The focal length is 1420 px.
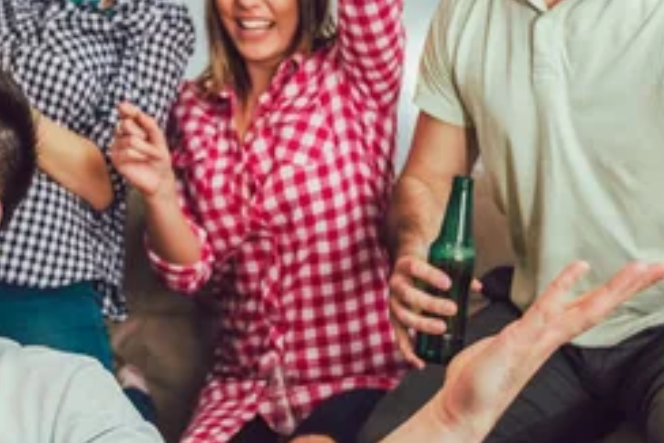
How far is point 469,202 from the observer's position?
1.91 m

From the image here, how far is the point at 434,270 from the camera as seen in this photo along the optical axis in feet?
5.73

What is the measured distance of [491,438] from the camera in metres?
2.01

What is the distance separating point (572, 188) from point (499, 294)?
0.87 ft

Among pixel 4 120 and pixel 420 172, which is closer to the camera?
pixel 4 120

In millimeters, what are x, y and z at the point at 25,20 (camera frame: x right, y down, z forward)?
(-512, -337, 2339)

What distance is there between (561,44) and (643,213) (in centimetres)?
27

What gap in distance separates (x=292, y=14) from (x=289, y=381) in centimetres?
60

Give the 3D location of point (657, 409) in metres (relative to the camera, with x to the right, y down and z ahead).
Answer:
(0.41, 0.24, 1.89)

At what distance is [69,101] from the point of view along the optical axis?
7.49 ft

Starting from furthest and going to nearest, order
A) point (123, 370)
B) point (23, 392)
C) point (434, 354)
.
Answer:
point (123, 370) → point (434, 354) → point (23, 392)

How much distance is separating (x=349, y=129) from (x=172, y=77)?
311 mm

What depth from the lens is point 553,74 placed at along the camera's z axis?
209cm

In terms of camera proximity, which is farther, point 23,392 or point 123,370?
point 123,370

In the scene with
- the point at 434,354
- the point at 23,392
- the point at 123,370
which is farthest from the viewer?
the point at 123,370

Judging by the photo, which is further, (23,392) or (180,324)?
(180,324)

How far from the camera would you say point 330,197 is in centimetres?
227

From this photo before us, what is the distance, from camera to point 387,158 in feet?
7.81

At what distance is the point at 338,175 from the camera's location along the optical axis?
89.5 inches

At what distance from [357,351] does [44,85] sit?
2.16 feet

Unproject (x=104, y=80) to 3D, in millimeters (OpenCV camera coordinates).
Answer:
(-374, -233, 2322)

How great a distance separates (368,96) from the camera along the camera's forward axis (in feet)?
7.62

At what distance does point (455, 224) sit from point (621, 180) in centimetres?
30
